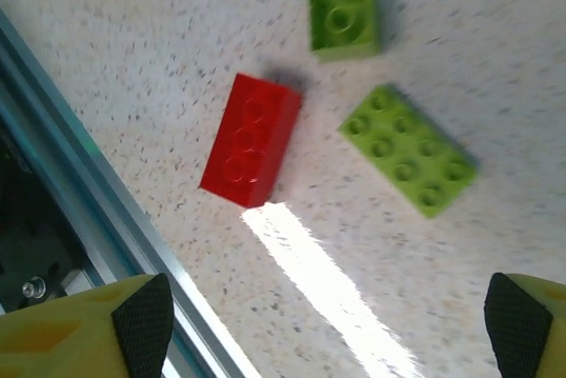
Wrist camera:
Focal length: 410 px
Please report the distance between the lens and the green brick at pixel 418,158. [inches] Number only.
7.6
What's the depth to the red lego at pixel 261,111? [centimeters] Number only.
20.8
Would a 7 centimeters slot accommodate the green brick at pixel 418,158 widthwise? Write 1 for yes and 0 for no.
1
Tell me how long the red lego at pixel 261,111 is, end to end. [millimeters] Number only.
63
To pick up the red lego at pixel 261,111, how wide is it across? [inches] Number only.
1.4
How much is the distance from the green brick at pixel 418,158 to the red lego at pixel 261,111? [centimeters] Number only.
8.1
